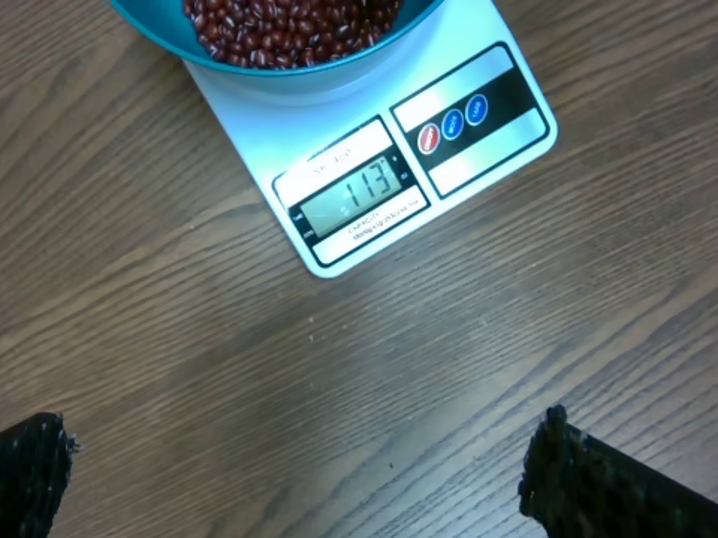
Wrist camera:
Query: For the fingertips to meet the blue bowl at pixel (x=172, y=21), what sideways, vertical and forward/back shift is required in meters?
Result: Left: 0.062 m, then up: 0.077 m, then forward: 0.183 m
Query: Should the end effector go left or right so it's aligned with the white scale at pixel (x=374, y=156)?
Result: Right
Query: How much further along its pointing direction must the tool tip go to reach the level of the white scale at pixel (x=374, y=156) in meters?
Result: 0.186 m
